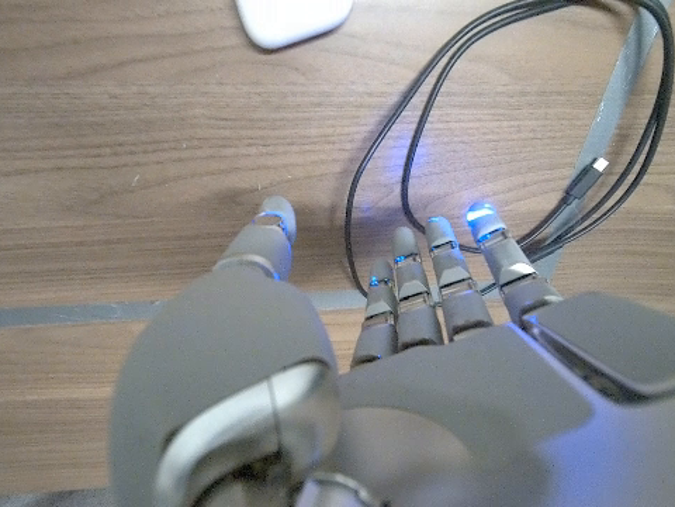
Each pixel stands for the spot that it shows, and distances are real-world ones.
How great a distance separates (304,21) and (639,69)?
0.21 metres

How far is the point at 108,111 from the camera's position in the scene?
19.2 centimetres

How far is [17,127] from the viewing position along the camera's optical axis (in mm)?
191

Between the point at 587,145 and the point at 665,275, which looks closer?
the point at 587,145

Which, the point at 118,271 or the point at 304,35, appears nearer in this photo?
the point at 304,35

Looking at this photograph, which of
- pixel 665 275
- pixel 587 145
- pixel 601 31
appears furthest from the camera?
pixel 665 275

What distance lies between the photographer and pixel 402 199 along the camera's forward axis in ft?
0.76

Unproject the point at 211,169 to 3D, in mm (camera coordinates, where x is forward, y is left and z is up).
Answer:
(213, 86, 52)

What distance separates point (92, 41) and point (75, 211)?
0.10m

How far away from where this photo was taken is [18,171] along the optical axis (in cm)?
20.3

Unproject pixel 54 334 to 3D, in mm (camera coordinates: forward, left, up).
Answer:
(267, 249, -66)

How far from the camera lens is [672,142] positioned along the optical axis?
23.3cm

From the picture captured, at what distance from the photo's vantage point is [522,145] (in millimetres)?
224

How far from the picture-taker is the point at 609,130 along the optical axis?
0.735 feet

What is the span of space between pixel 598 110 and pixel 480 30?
0.10m

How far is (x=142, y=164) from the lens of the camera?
0.680ft

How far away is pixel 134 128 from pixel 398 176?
0.574 ft

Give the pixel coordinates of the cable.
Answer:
[352,197]
